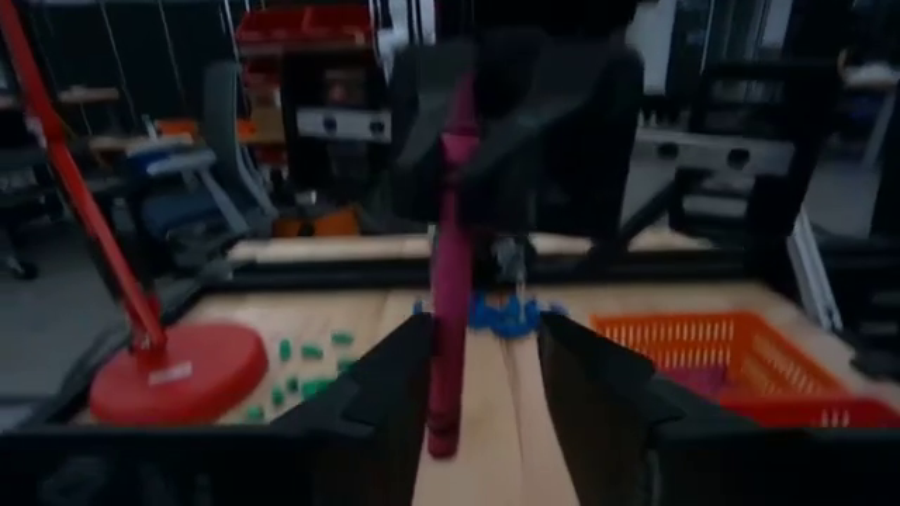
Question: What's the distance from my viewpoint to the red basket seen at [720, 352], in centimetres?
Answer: That's 41.6 cm.

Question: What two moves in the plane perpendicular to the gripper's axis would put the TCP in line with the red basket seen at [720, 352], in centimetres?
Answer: The gripper should go 23.5 cm right and 16.9 cm down.

